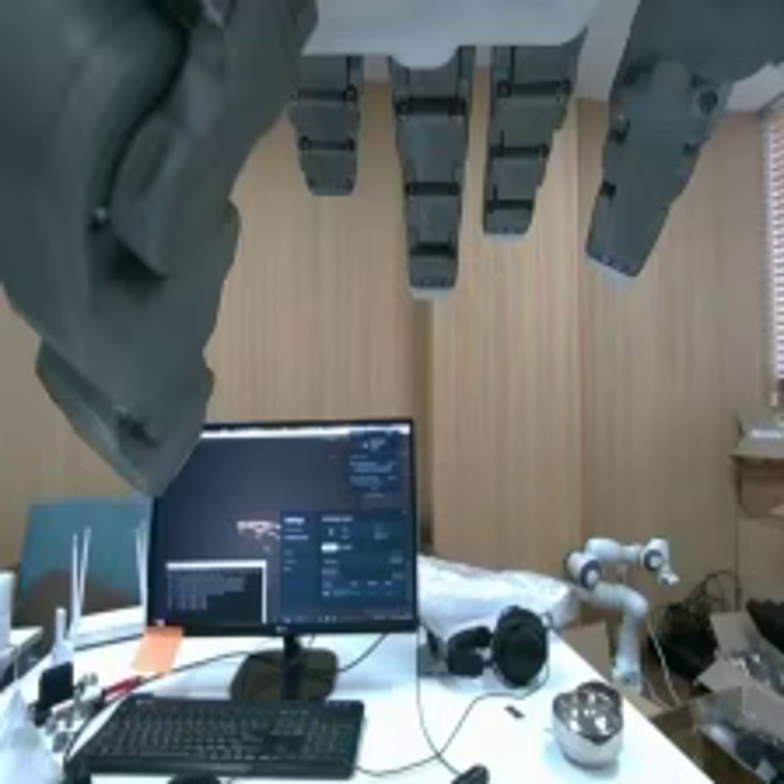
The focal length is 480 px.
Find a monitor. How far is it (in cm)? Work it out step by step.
Location: (288, 533)
Opposite edges: (152, 542), (414, 542)
Size in pixels = 414 - 152 = 262 px
Real size ≈ 54.2 cm
Distance = focal length · real size / size in pixels = 480 · 54.2 / 262 = 99.3 cm
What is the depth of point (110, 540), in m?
2.25
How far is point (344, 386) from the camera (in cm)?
274.8
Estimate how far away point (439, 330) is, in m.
2.60
